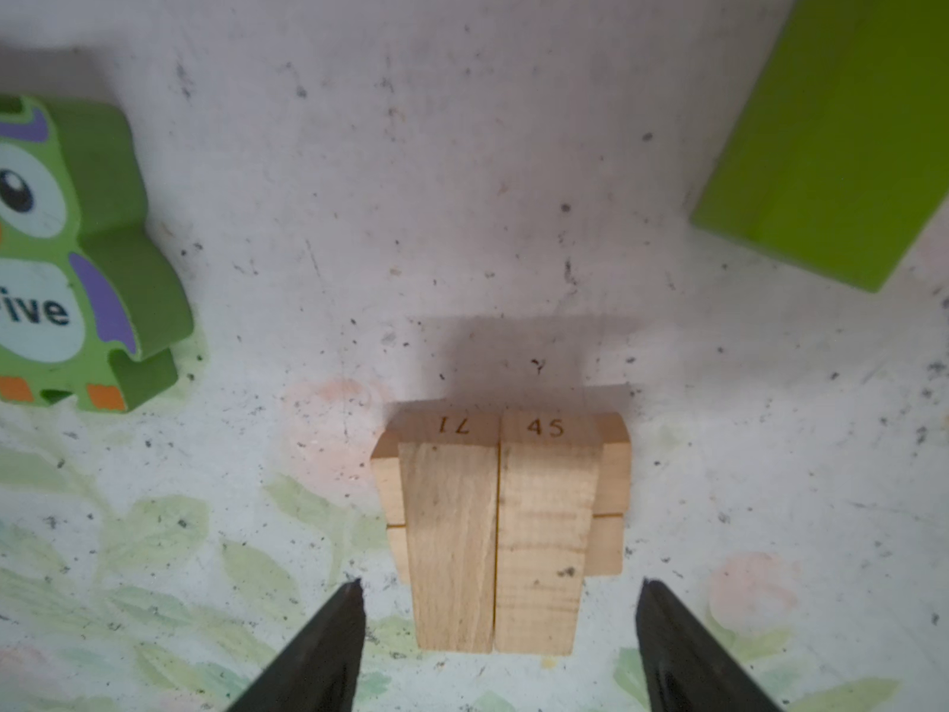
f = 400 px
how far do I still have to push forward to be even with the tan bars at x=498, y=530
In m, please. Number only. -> 0.015
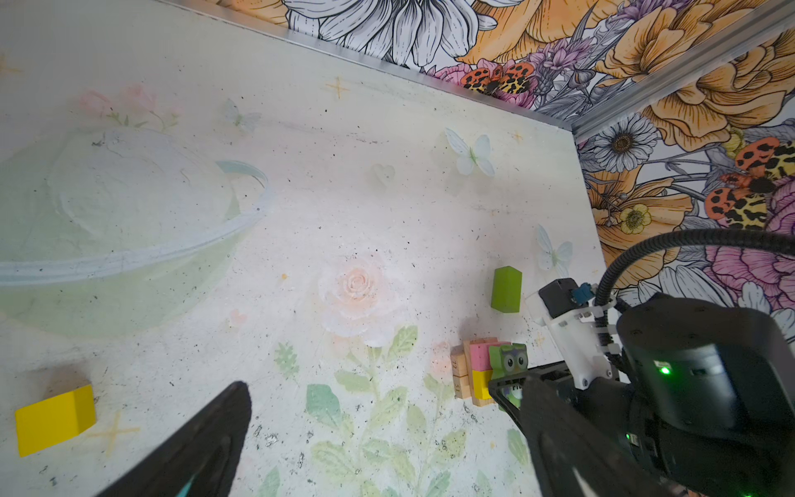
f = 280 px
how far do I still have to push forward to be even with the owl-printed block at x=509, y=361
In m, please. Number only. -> 0.181
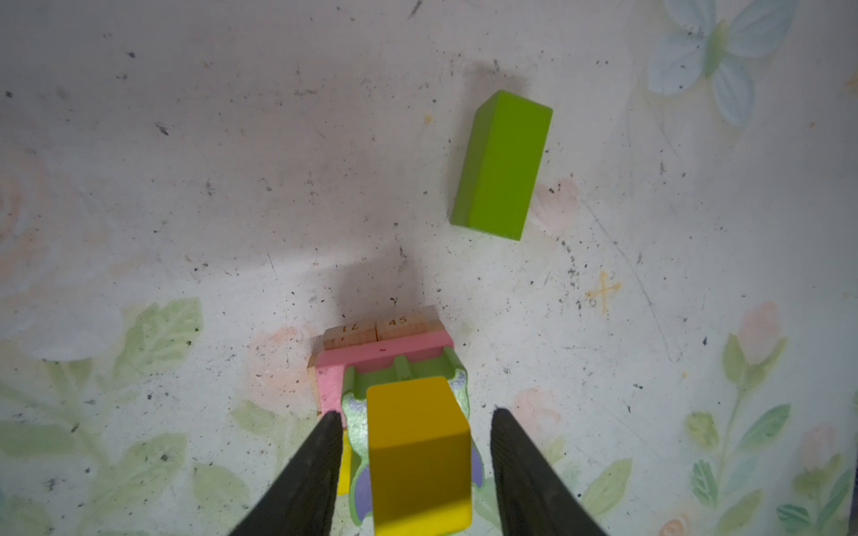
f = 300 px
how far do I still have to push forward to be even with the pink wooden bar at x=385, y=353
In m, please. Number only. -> 0.038
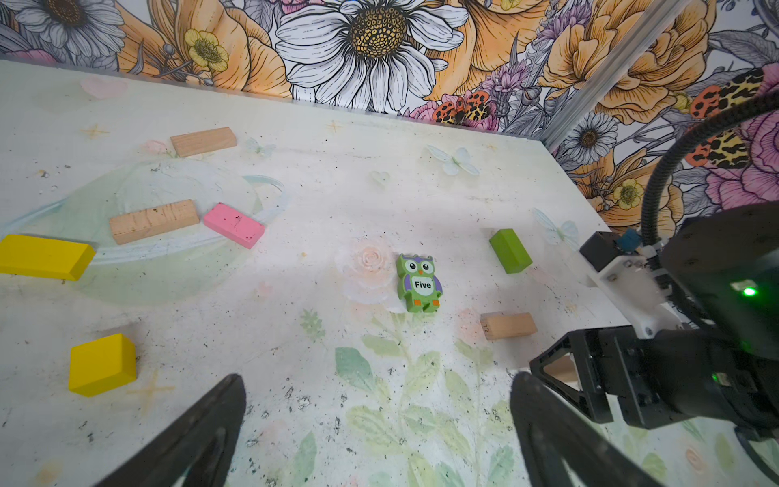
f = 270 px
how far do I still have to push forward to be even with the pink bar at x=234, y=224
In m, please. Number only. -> 0.231
